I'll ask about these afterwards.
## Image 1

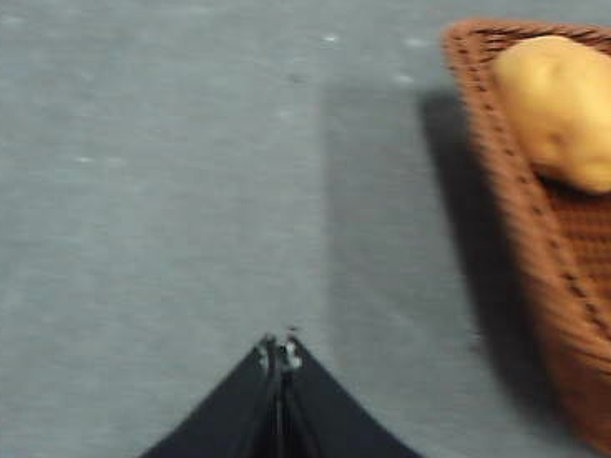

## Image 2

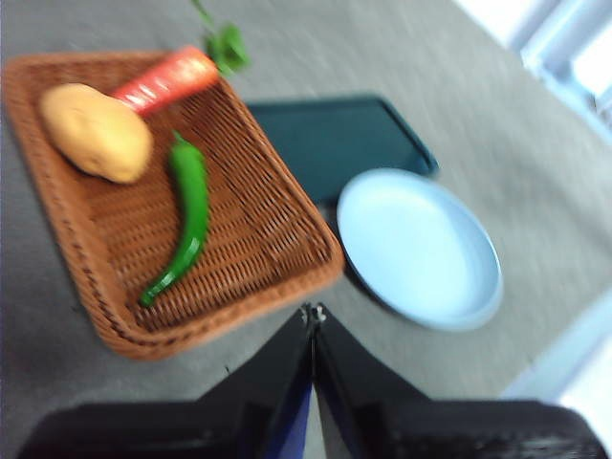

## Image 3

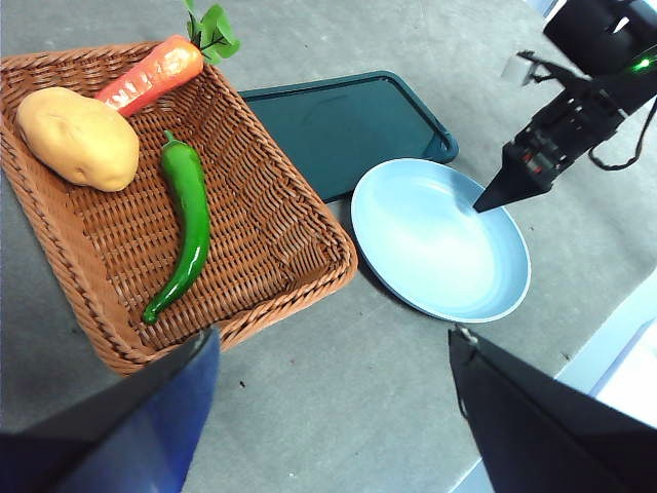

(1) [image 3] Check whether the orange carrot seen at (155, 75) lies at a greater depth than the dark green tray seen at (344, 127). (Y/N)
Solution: N
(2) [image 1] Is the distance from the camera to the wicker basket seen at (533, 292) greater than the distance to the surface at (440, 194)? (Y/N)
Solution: N
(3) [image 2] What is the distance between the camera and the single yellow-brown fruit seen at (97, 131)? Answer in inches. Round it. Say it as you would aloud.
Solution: fourteen inches
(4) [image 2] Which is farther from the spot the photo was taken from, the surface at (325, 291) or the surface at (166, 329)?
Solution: the surface at (325, 291)
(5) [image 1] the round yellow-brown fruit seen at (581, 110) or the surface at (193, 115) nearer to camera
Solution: the round yellow-brown fruit seen at (581, 110)
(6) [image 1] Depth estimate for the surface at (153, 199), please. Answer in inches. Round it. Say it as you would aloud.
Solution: fifteen inches
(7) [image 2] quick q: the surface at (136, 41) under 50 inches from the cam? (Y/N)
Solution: Y
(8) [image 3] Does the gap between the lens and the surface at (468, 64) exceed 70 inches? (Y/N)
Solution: N
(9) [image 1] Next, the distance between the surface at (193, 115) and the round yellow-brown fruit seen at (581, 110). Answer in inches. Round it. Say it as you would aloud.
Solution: eight inches
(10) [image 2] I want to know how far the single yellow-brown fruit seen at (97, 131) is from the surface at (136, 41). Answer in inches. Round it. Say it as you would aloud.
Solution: nine inches
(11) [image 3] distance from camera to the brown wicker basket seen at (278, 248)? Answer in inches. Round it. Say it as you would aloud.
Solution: sixteen inches
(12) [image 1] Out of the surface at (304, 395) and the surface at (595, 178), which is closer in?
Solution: the surface at (304, 395)
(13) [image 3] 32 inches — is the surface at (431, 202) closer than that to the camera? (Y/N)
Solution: Y
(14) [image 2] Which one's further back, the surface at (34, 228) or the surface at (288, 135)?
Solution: the surface at (288, 135)
